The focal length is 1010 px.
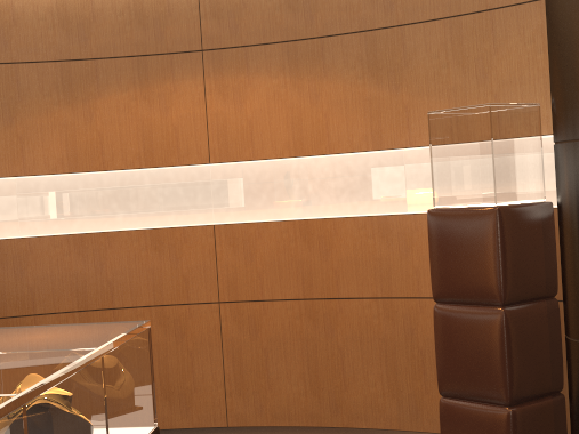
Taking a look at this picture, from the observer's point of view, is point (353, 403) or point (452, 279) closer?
point (452, 279)

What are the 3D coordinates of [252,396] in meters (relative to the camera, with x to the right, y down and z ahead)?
(-0.24, 1.19, 6.67)

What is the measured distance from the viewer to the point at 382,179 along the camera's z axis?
6341mm

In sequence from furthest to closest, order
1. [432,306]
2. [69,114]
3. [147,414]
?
1. [69,114]
2. [432,306]
3. [147,414]

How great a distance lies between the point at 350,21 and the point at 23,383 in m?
4.40

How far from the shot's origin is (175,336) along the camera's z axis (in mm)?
6711

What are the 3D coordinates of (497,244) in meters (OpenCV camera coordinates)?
(1.00, 0.14, 4.96)

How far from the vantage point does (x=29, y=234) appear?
6.58 meters

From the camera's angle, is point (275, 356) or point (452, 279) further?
point (275, 356)

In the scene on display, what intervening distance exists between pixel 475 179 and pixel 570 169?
2.68 feet

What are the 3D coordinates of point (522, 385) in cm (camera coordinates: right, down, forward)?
(113, 82, 503)

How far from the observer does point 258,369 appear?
21.8 ft

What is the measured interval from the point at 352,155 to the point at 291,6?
1041 millimetres

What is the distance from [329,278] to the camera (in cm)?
651

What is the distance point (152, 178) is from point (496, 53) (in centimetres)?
234

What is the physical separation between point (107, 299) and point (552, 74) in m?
3.46

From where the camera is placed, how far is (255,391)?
667 cm

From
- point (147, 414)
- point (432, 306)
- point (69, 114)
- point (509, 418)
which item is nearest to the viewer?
point (147, 414)

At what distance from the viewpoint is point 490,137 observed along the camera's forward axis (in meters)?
4.99

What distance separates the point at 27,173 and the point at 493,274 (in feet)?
10.5

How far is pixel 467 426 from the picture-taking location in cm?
517

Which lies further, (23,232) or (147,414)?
(23,232)

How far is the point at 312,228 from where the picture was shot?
21.4 ft
